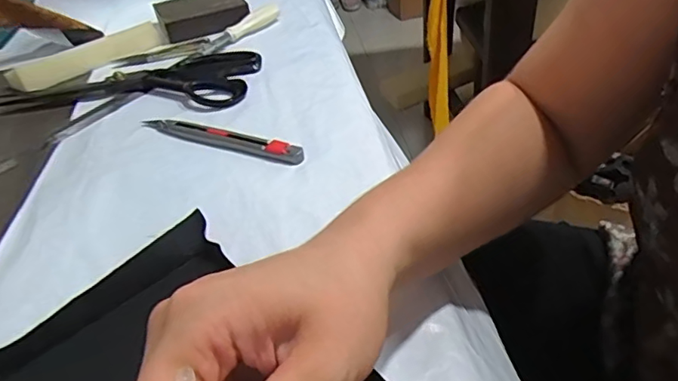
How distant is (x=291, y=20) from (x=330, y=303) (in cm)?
52.4

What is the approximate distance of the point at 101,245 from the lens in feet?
1.213

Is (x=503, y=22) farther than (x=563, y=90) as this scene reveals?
Yes

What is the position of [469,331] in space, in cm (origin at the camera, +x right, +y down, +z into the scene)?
(7.7, 8.4, 30.8)

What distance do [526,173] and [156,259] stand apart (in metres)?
0.224

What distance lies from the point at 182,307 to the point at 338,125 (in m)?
0.307

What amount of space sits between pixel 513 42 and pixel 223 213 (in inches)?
33.29

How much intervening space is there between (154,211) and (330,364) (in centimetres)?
25.5

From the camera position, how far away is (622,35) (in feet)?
0.950

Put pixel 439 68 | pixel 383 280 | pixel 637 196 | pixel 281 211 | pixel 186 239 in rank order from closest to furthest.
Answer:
1. pixel 383 280
2. pixel 637 196
3. pixel 186 239
4. pixel 281 211
5. pixel 439 68

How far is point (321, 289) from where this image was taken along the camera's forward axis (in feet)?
0.614

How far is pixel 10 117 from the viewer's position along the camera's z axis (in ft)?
1.739

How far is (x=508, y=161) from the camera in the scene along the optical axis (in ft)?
1.046

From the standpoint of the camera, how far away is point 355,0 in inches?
101.74

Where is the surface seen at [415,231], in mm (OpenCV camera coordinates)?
(37, 20, 251)

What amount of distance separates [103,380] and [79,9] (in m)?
0.566

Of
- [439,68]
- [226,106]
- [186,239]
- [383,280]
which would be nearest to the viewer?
[383,280]

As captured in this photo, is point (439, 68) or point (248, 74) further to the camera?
point (439, 68)

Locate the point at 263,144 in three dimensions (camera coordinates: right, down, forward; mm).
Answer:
(-60, -37, 438)

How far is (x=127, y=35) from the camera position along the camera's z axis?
608 millimetres

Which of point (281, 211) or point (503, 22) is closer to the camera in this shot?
point (281, 211)

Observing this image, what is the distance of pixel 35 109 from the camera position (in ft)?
1.765

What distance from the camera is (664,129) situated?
239 mm
